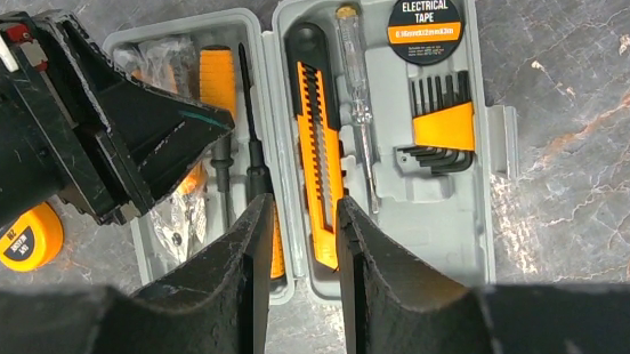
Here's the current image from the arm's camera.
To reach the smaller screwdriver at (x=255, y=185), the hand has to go left.
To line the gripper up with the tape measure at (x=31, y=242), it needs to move two hundred twenty-three millimetres to the left.
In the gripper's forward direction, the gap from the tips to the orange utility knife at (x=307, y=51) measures one hundred forty-seven millimetres.
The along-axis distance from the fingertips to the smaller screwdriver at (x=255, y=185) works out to ninety-five millimetres.
